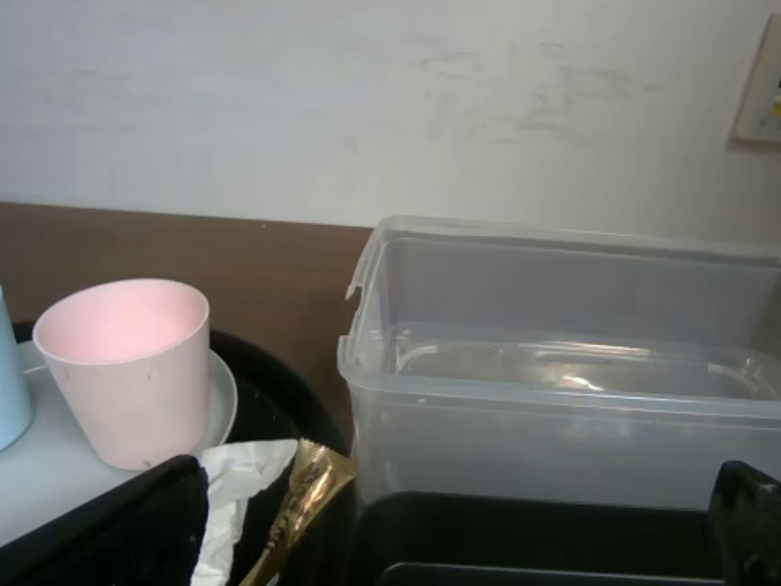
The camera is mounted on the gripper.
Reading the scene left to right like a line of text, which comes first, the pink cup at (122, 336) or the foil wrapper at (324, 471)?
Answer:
the pink cup
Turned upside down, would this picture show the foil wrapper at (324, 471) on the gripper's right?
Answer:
yes
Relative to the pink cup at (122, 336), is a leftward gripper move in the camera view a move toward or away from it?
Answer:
toward
